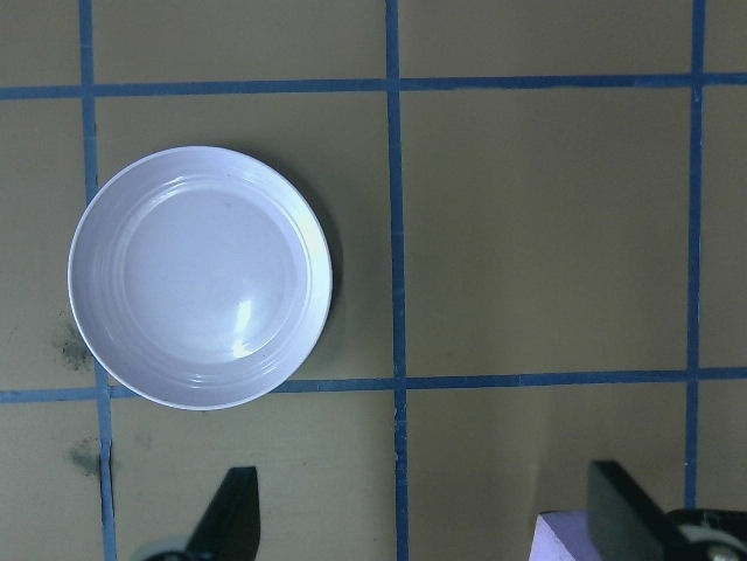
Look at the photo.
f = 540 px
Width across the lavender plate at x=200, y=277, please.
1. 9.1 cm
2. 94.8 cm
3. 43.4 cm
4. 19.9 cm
4

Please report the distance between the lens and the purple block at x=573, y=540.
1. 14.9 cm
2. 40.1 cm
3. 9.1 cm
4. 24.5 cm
2

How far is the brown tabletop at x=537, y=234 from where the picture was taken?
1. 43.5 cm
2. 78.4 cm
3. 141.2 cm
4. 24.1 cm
1

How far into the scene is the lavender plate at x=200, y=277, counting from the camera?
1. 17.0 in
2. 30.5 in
1

